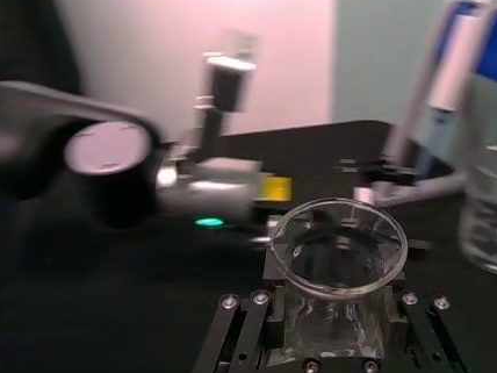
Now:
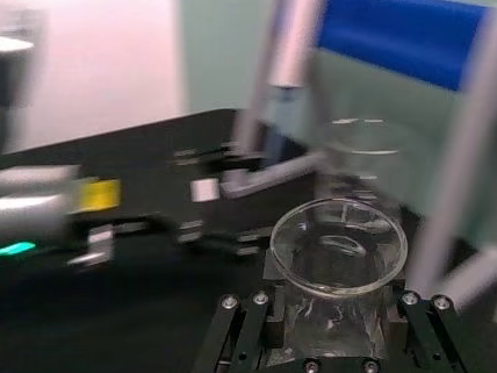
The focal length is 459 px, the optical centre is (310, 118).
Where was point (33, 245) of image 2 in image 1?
[221, 222]
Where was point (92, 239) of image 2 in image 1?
[270, 225]
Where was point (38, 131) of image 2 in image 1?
hidden
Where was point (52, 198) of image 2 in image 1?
[243, 185]
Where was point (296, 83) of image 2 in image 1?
[454, 107]
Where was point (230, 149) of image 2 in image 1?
[387, 162]
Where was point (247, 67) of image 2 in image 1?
[399, 84]
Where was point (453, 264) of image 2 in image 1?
out of view
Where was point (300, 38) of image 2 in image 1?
[462, 65]
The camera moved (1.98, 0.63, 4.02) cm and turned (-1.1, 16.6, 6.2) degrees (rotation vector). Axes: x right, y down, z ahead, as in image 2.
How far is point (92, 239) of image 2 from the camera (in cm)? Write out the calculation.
Match in image 1: (270, 225)
Lens distortion: small
Corrected for the turn = (270, 225) rotated by (1.1, -16.6, -6.2) degrees = (142, 234)
Parallax in x = 142 - 92 = 50 px
Pixels from centre = 142 - 310 = -168 px
Depth = (focal length * move right - pixels from centre * move ahead) / parallax = (459 * 1.98 - (-168) * 4.02) / 50 = (908.82 - (-675.36)) / 50 = 1584.18 / 50 = 31.7 cm
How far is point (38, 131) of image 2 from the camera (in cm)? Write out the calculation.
Match in image 1: hidden, so can't triangulate
Depth by eye ≈ 96.5 cm
